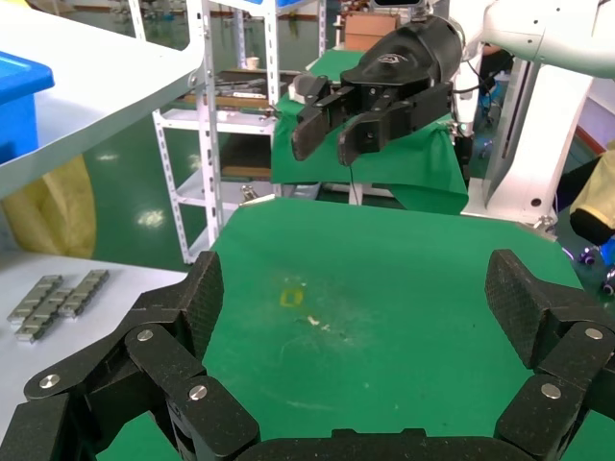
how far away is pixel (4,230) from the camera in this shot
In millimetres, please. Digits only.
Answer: 835
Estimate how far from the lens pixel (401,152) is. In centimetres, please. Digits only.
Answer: 132.6
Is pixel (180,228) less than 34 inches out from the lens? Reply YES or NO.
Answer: NO.
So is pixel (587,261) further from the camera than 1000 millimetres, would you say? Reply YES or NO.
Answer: YES.
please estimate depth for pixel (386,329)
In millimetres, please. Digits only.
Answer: 545
